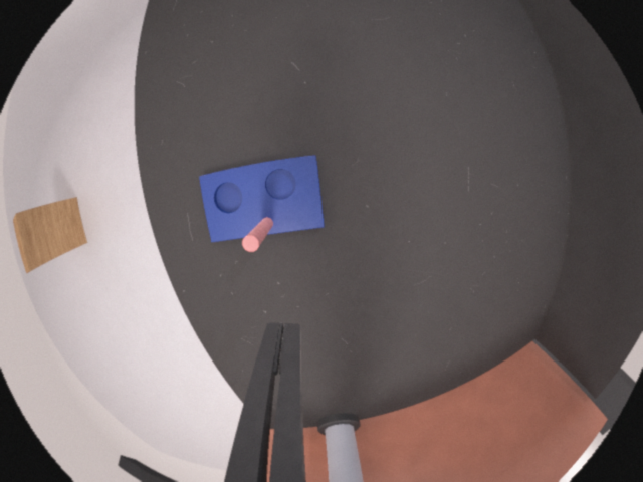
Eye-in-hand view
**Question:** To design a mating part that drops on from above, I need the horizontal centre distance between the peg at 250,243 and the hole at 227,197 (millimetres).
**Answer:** 47 mm

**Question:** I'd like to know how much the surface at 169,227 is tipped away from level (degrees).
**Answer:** 0 deg

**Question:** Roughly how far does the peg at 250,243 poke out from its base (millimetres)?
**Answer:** 66 mm

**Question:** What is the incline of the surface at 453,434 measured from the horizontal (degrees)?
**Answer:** 90 deg

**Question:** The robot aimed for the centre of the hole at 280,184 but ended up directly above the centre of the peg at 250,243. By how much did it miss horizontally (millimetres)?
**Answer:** 40 mm

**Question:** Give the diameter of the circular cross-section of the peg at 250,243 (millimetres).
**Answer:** 12 mm

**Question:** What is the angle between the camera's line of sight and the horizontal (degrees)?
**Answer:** 73 deg

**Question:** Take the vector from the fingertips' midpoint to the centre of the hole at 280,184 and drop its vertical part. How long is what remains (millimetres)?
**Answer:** 61 mm

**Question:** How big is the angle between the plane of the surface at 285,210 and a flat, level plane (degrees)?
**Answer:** 0 deg

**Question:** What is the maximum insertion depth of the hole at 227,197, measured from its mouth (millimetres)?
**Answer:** 7 mm

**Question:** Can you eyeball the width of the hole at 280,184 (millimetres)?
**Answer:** 29 mm

